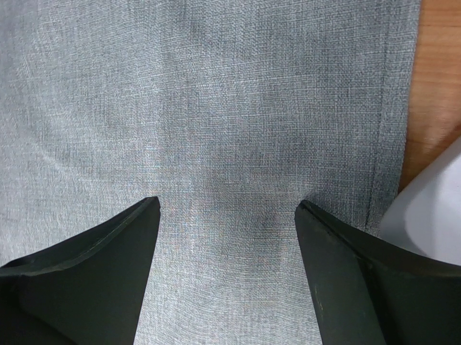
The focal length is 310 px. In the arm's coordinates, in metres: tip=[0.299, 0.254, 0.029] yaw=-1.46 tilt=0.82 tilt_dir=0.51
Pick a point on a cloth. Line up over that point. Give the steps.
Cloth: at (216, 104)
Going straight down, the gripper lands at: (242, 199)
Offset right in the image ≈ -0.013 m
Offset up in the image ≈ 0.050 m
Image right, in the arm's axes = (cos(yaw), sin(yaw)) = (cos(-1.46), sin(-1.46)) = (0.111, -0.994)
Image up, in the arm's axes = (-sin(yaw), cos(yaw)) = (0.994, 0.111)
Move = offset right × image right + offset up × image up = -0.013 × (0.111, -0.994) + 0.050 × (0.994, 0.111) = (0.048, 0.018) m
New position = tip + move = (0.299, 0.254) + (0.048, 0.018) = (0.347, 0.272) m
Distance to move = √(0.048² + 0.018²) = 0.051 m
Lined up before moving (within 0.02 m)? 0.051 ≥ 0.02, so no
